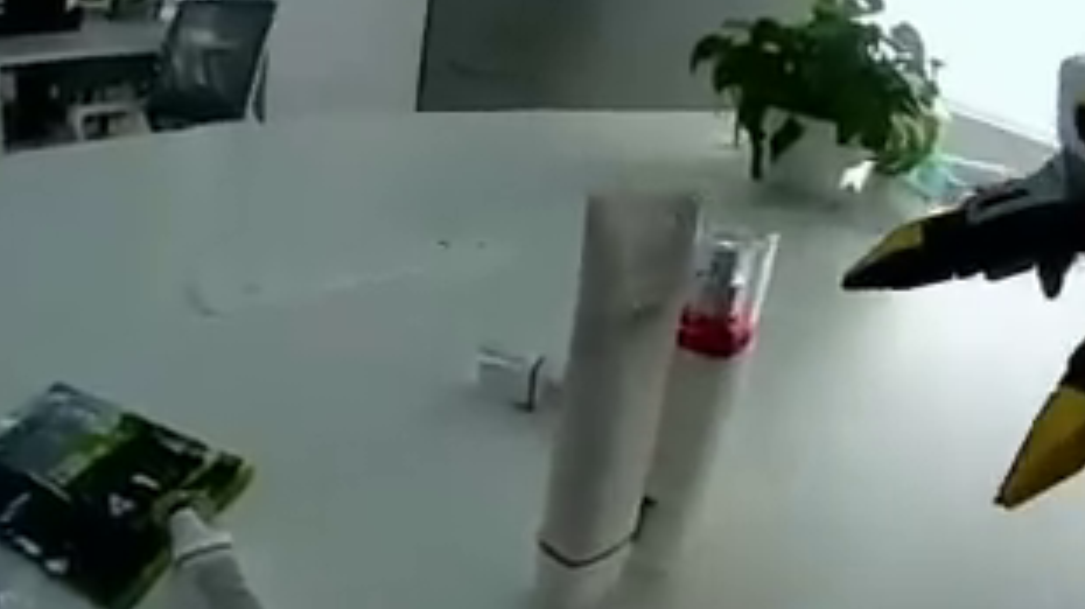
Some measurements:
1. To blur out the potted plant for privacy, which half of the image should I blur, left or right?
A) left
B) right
B)
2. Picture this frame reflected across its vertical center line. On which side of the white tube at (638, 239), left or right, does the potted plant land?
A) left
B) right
A)
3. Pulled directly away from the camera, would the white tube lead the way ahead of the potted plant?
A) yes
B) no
B)
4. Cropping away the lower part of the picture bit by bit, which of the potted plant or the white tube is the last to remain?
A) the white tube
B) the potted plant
B)
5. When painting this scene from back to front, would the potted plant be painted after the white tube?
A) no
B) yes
A)
